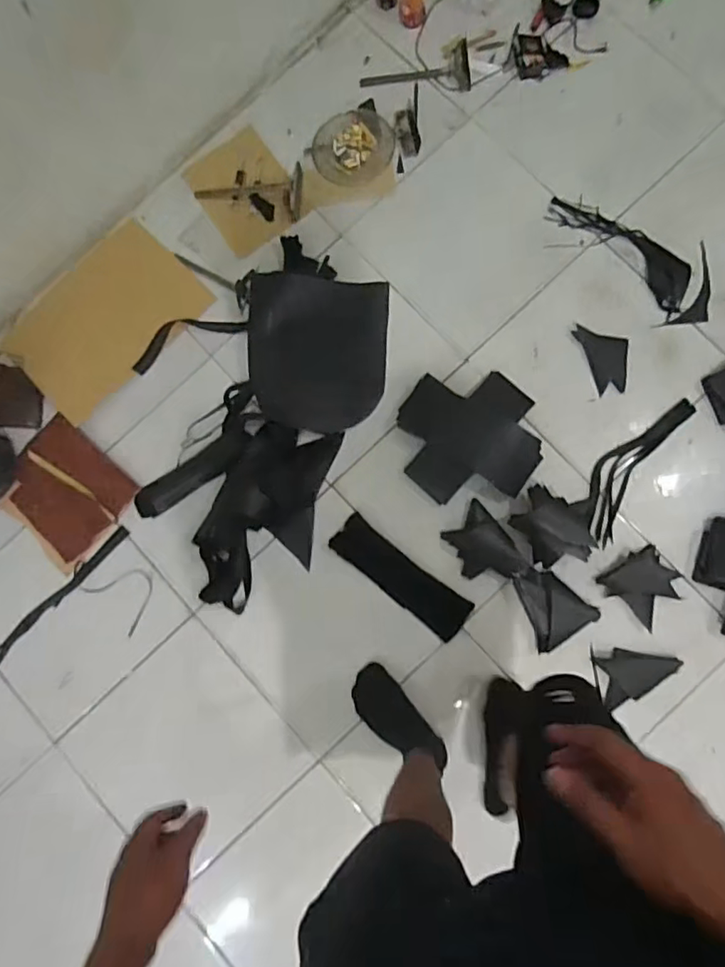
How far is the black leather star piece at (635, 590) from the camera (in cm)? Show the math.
Endpoints: (595, 580), (652, 630)
Actual size ≈ 15.3 cm
Size in pixels = √((652 - 595)² + (630 - 580)²) = 76 px
Focal length ≈ 560 px
Distance from the camera = focal length · actual size / size in pixels = 560 · 15.3 / 76 = 112.7 cm
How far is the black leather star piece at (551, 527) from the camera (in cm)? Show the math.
Endpoints: (507, 523), (589, 523)
Actual size ≈ 16.3 cm
Size in pixels = 589 - 507 = 82 px
Distance from the camera = focal length · actual size / size in pixels = 560 · 16.3 / 82 = 111.3 cm
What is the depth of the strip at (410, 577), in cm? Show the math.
Endpoints: (342, 527), (463, 627)
Actual size ≈ 33.1 cm
Size in pixels = √((463 - 342)² + (627 - 527)²) = 157 px
Distance from the camera = focal length · actual size / size in pixels = 560 · 33.1 / 157 = 118.1 cm
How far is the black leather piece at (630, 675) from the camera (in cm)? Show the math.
Endpoints: (591, 663), (682, 663)
Actual size ≈ 18.0 cm
Size in pixels = 682 - 591 = 91 px
Distance from the camera = focal length · actual size / size in pixels = 560 · 18.0 / 91 = 110.8 cm
